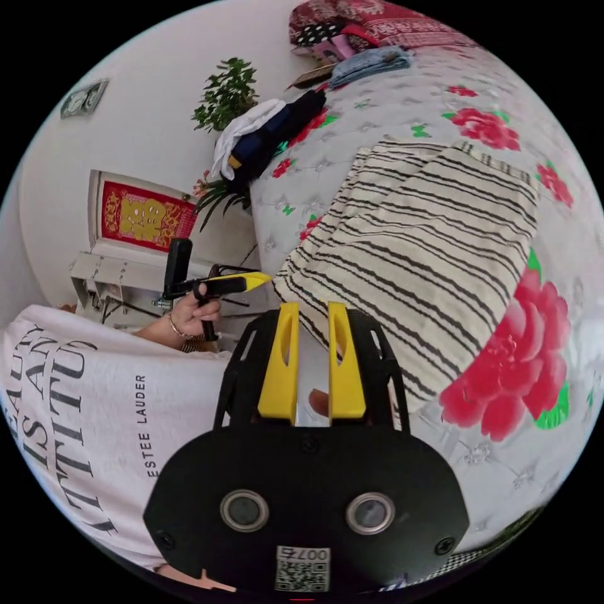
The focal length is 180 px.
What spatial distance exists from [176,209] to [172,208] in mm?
49

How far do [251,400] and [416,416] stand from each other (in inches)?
9.65

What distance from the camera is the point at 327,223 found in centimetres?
34.9

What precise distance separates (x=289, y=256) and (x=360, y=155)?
29.9cm

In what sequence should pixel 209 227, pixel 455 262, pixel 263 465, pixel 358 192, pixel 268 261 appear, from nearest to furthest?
1. pixel 263 465
2. pixel 455 262
3. pixel 358 192
4. pixel 268 261
5. pixel 209 227

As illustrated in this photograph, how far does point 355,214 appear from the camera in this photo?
0.305m

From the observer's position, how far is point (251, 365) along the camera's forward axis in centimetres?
7.7

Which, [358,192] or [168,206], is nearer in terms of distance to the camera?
[358,192]

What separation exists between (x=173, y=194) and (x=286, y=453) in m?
2.331

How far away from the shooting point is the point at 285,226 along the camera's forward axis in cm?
45.7

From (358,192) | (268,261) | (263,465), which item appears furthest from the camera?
(268,261)

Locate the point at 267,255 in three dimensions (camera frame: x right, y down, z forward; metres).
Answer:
(-0.096, -0.148, 0.495)

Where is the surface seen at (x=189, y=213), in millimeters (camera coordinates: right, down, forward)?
(-1311, -1106, 1698)

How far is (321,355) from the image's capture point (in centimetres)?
31.1

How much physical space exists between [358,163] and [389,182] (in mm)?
107

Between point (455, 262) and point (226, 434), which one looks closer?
point (226, 434)

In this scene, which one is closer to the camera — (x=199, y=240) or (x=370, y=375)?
(x=370, y=375)

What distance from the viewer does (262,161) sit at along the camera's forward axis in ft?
1.934

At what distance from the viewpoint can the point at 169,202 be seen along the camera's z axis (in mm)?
1499

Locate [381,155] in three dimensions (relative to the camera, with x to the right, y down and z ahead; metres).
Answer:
(0.168, -0.313, 0.265)

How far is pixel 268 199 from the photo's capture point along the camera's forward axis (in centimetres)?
55.7

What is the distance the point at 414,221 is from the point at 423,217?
1.5 centimetres

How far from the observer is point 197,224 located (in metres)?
1.899
